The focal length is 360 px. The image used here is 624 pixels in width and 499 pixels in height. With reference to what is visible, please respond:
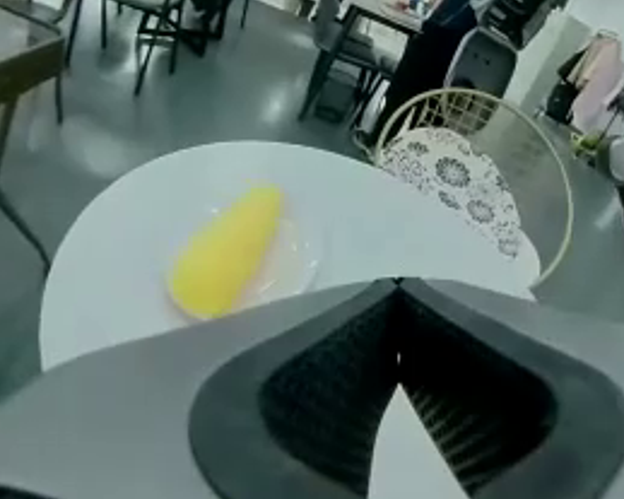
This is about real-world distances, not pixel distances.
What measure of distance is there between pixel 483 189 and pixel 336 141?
50.23 inches

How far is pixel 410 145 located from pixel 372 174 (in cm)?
38.8

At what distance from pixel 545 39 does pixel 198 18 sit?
4.820 metres

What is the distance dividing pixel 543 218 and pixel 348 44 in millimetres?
1836

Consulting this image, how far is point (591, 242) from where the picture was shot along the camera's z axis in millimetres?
2195

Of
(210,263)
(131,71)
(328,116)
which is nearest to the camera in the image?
(210,263)

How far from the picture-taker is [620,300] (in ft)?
5.873

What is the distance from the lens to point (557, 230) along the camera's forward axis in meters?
2.183

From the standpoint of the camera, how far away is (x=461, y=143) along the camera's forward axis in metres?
0.901

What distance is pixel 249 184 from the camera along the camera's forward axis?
439 mm

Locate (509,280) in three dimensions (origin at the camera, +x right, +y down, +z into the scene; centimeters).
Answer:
(25.0, 5.4, 44.8)

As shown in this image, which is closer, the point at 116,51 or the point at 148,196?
the point at 148,196

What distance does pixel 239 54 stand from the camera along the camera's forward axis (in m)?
2.462

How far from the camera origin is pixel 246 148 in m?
0.488

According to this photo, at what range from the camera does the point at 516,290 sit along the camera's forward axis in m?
0.439

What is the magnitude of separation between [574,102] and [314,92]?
4.083 meters

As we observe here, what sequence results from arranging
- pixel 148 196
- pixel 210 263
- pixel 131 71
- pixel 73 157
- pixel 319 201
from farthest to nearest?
1. pixel 131 71
2. pixel 73 157
3. pixel 319 201
4. pixel 148 196
5. pixel 210 263

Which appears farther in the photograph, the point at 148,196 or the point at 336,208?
the point at 336,208

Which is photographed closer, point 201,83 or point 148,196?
point 148,196

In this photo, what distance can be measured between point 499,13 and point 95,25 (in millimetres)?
2426

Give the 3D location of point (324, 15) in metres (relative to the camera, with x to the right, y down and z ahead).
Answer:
(0.021, -1.224, 1.673)

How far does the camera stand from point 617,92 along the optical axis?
3.242 metres

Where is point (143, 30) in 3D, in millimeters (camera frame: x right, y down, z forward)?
(-1177, -1313, 2043)
